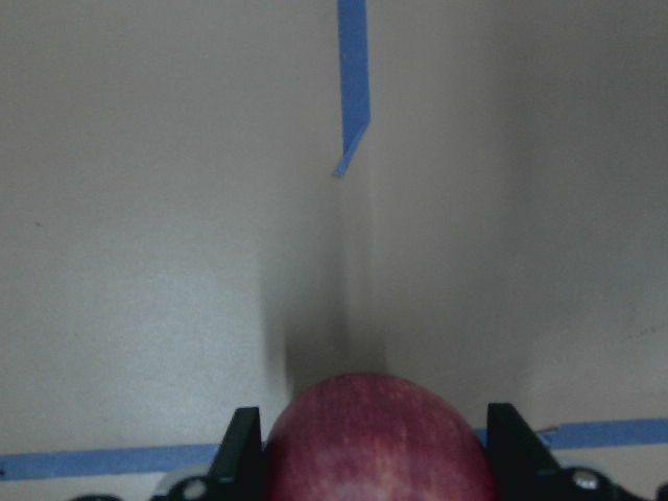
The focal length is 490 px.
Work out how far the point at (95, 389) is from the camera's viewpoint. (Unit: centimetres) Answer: 17.7 centimetres.
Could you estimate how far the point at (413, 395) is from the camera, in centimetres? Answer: 14.8 centimetres.
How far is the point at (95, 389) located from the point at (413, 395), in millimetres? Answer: 115 millimetres.
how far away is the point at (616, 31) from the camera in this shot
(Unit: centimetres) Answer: 16.9 centimetres.
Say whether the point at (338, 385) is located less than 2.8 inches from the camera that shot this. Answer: No.
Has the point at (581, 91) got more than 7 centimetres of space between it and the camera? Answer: Yes.
